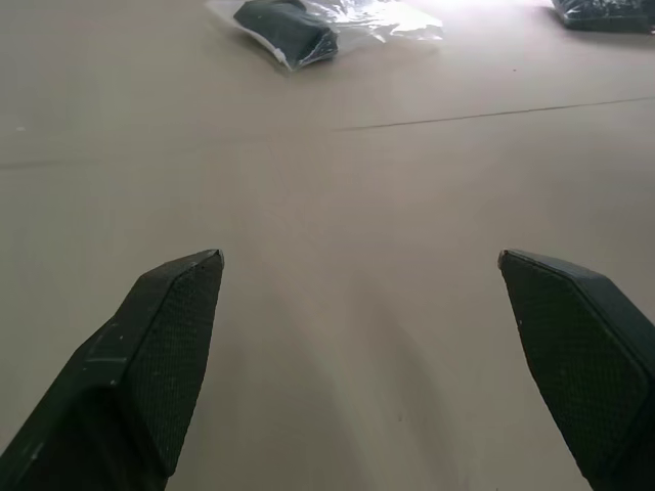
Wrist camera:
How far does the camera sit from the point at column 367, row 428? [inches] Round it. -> It's about 6 in away.
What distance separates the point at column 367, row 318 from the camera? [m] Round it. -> 0.18 m from the camera.
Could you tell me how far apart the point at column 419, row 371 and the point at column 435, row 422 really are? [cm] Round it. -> Close to 2 cm.
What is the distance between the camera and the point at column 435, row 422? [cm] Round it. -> About 15 cm from the camera.
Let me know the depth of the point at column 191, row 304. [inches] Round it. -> Roughly 3 in from the viewpoint.
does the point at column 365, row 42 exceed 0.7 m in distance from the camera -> No.
